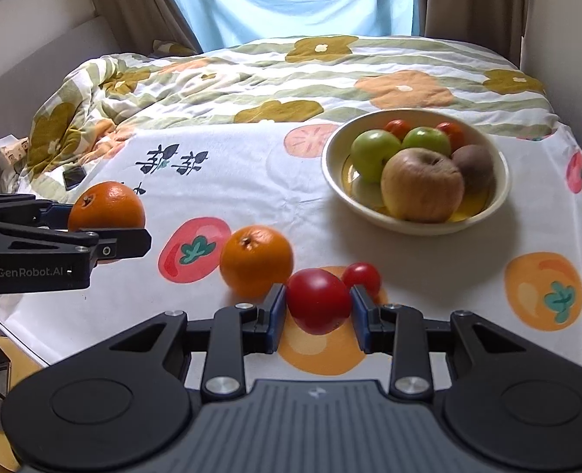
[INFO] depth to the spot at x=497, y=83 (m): 0.791
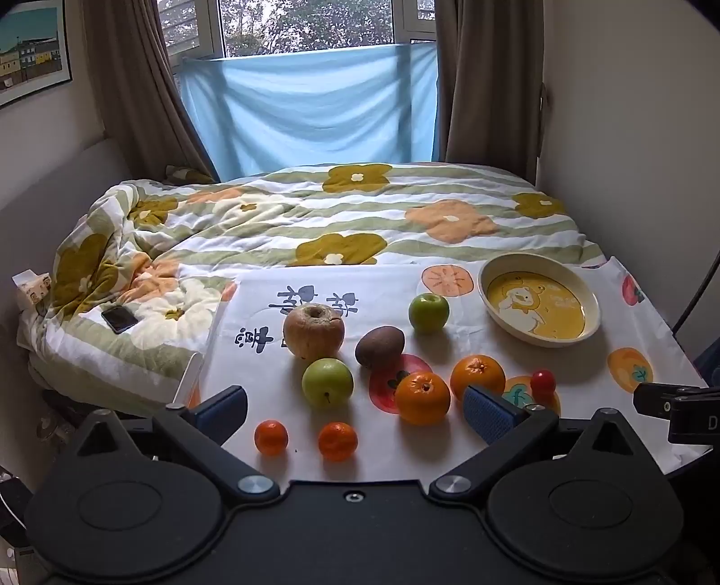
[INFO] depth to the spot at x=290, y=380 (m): 0.395
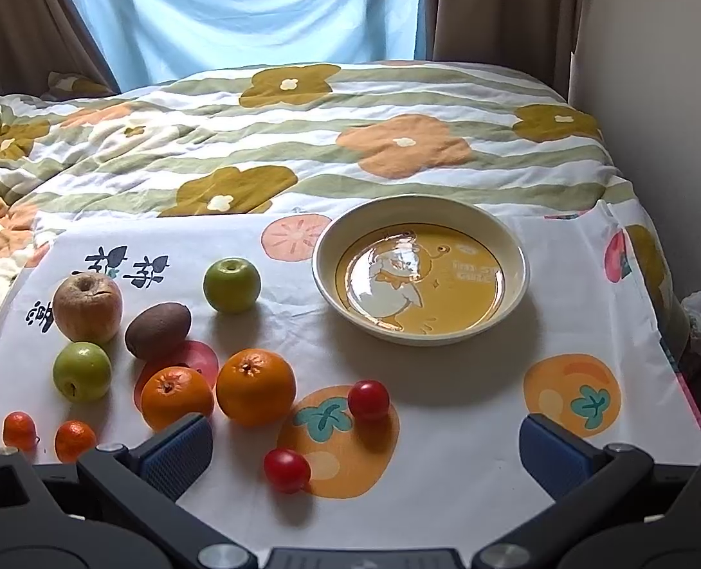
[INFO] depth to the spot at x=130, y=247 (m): 0.536
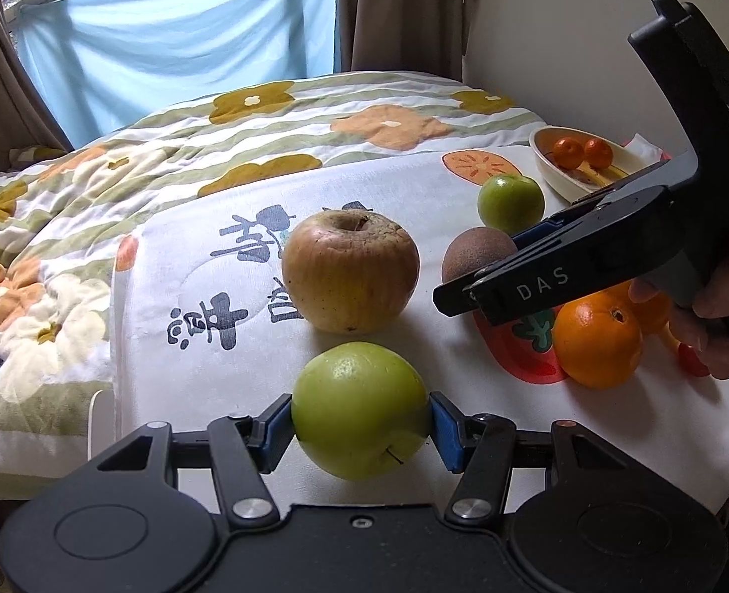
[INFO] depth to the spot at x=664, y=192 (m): 0.084
